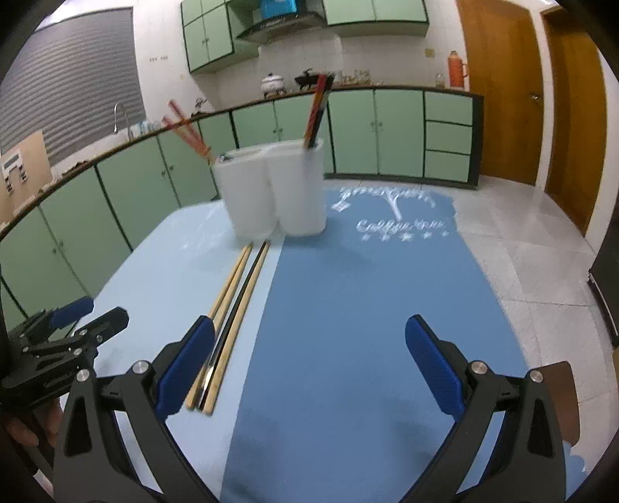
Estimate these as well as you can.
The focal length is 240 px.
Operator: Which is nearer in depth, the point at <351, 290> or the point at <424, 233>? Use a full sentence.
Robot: Checking the point at <351, 290> against the point at <424, 233>, the one with less depth is the point at <351, 290>.
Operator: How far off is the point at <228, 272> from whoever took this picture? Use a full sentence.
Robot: Looking through the camera, the point at <228, 272> is about 28.7 cm away.
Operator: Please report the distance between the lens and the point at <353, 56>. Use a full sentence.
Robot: Seen from the camera, the point at <353, 56> lies at a depth of 160.1 cm.
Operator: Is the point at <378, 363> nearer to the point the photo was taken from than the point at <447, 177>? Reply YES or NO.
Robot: YES
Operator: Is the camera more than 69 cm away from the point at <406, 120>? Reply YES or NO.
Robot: YES
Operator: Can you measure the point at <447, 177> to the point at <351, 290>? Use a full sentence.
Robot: The straight-line distance between the point at <447, 177> and the point at <351, 290> is 177.4 cm.
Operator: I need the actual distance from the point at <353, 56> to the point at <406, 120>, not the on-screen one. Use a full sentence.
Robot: The 3D distance between the point at <353, 56> and the point at <406, 120> comes to 92.1 cm.
